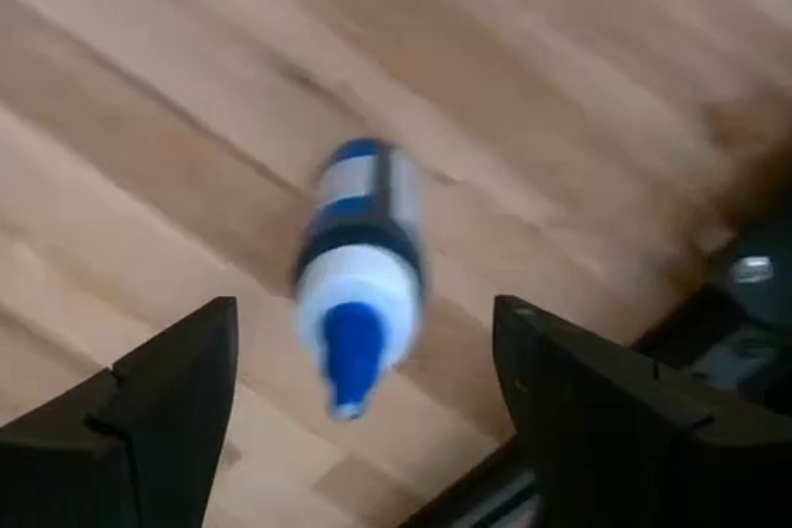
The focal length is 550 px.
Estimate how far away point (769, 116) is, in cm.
17.8
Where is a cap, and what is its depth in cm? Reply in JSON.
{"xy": [353, 332], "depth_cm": 11.6}
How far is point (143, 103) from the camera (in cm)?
20.3
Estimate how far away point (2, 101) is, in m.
0.209
